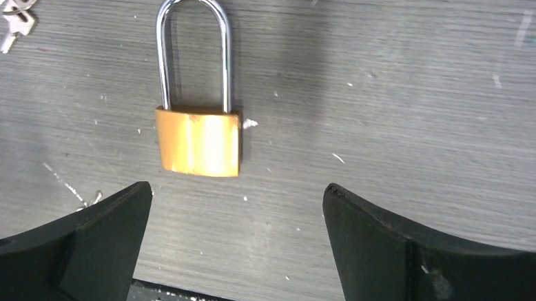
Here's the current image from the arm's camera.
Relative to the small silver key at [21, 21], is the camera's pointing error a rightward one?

yes

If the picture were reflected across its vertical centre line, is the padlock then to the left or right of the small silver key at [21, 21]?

left

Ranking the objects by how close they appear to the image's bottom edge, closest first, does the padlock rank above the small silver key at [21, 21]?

yes

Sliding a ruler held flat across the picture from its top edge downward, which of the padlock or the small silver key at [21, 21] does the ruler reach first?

the small silver key

